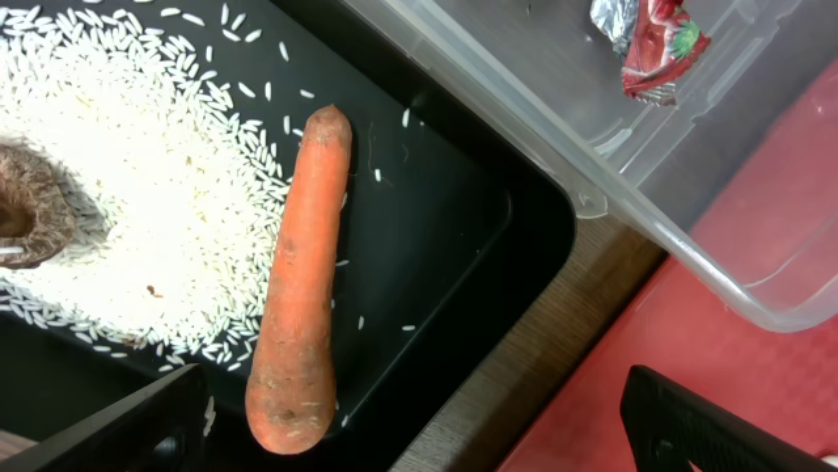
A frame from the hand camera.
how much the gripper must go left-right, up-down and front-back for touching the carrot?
left by 5.2 cm; down by 6.2 cm; forward by 5.3 cm
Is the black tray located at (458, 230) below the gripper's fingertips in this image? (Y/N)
N
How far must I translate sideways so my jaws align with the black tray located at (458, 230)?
right by 1.8 cm
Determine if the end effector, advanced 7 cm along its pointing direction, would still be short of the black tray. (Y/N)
Y
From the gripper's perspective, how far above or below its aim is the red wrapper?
up by 6.9 cm
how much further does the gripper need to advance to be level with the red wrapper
10.3 cm
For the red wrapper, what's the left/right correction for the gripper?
right by 9.4 cm
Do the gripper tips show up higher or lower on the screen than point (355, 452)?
higher
